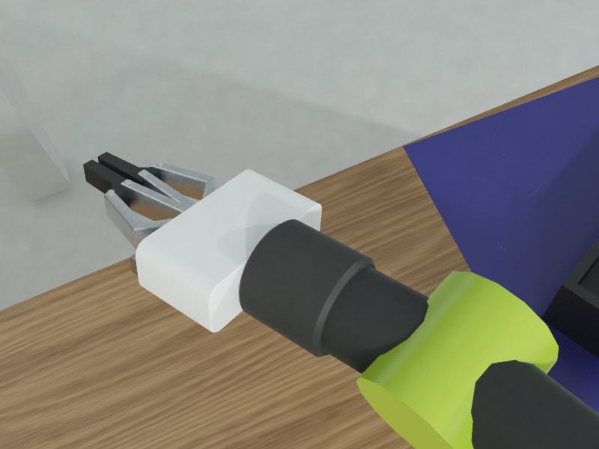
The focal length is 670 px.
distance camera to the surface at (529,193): 0.658 m
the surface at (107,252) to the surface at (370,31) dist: 0.995 m
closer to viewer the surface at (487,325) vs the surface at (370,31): the surface at (487,325)
